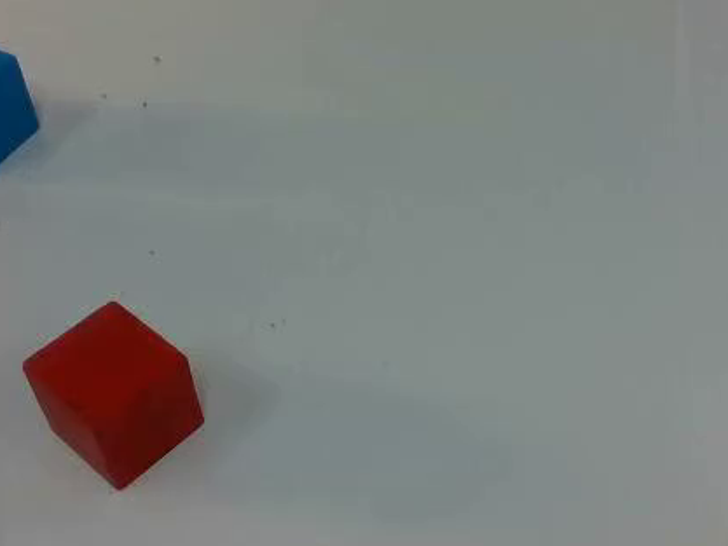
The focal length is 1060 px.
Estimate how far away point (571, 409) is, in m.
0.47
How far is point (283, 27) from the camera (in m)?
0.67
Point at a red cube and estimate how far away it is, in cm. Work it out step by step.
Pixel: (114, 388)
Opposite edges: (68, 330), (166, 450)
Size in the image = √((166 − 68)² + (450 − 330)²) = 155 px
Actual size ≈ 6.6 cm
Depth = focal length × actual size ÷ size in the image = 1060 × 6.6 ÷ 155 = 45.1 cm
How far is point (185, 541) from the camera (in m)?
0.44
